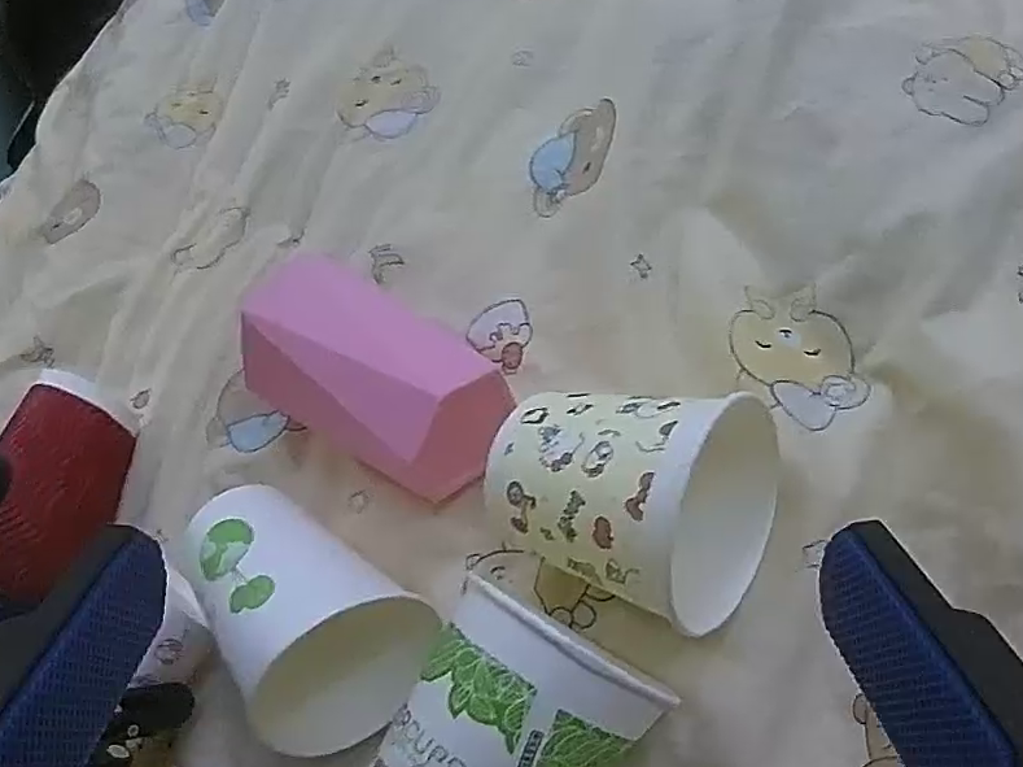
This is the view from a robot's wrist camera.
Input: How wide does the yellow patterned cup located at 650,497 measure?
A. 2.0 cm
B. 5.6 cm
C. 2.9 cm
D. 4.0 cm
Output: B
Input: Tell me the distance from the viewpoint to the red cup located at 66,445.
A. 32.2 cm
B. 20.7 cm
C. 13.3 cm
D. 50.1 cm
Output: A
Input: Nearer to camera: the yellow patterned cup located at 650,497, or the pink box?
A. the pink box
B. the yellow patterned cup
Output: B
